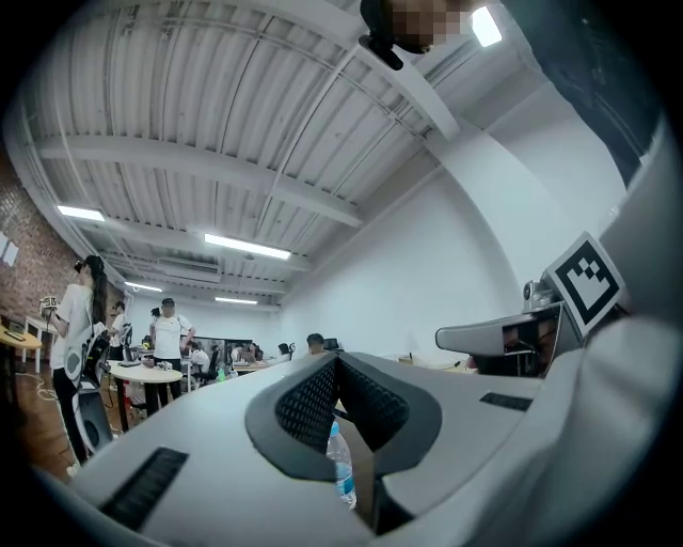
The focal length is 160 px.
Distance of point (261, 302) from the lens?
511.8 cm.
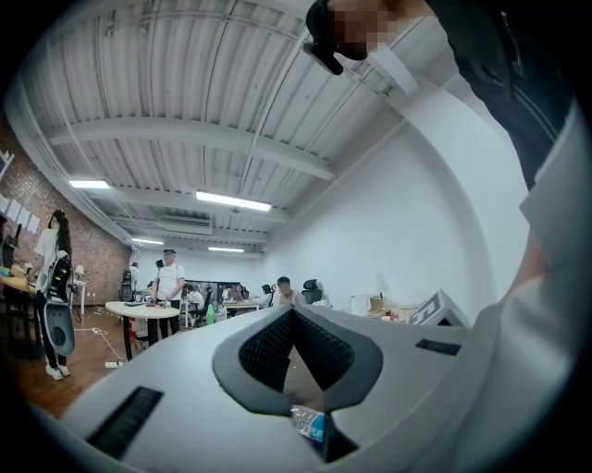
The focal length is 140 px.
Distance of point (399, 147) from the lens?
137.1 cm.
